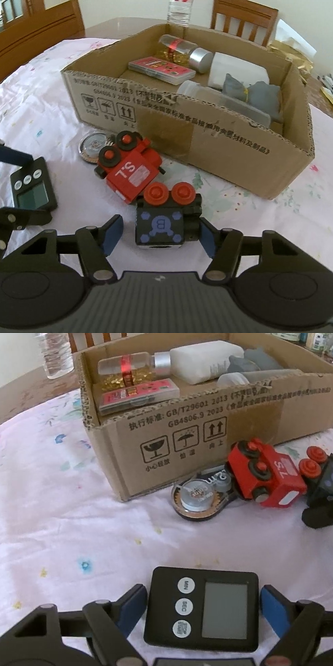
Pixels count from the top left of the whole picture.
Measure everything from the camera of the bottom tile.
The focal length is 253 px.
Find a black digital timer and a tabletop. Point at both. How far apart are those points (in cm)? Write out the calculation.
Black digital timer: at (200, 614), depth: about 13.6 cm
Tabletop: at (38, 522), depth: about 18.5 cm
Offset across the image: about 15.2 cm
Depth offset = 18.5 - 13.6 = 4.9 cm
Total distance = sqrt(offset across the image^2 + depth offset^2) = sqrt(15.2^2 + 4.9^2) = 16.0 cm
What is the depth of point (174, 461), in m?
0.19
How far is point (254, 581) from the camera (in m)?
0.14
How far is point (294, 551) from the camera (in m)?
0.18
